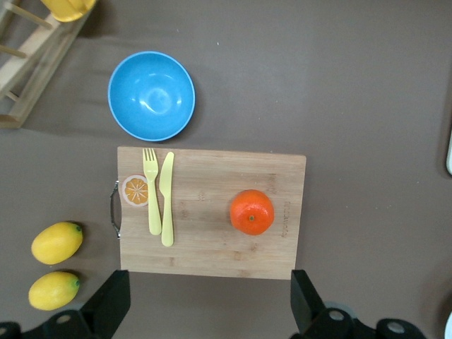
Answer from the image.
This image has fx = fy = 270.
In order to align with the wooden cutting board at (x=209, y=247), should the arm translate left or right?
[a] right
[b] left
[b]
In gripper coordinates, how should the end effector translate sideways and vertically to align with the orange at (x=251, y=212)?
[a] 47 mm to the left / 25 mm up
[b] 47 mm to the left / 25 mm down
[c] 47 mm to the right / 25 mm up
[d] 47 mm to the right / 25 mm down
[d]
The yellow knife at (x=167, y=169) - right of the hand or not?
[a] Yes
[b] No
[b]
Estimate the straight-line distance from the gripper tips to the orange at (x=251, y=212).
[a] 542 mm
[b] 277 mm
[b]
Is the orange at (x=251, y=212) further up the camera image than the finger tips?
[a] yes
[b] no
[a]
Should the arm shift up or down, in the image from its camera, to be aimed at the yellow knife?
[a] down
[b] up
[b]
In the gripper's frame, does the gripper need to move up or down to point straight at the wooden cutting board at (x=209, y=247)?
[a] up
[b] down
[b]
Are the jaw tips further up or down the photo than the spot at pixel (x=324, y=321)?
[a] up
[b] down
[a]
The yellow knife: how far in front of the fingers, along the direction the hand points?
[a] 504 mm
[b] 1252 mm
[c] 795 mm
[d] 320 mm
[d]
